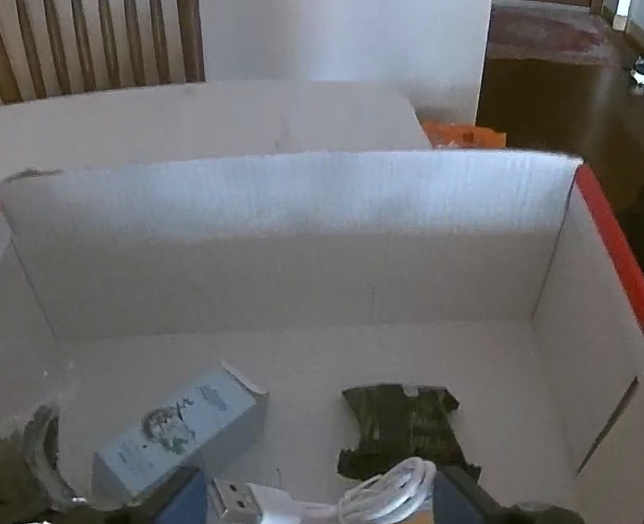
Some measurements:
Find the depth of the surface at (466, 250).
0.309 meters

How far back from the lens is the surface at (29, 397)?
0.281 meters

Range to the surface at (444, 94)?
1.413 meters

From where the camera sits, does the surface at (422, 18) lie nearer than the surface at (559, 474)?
no

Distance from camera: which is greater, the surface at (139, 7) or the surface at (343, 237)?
the surface at (139, 7)

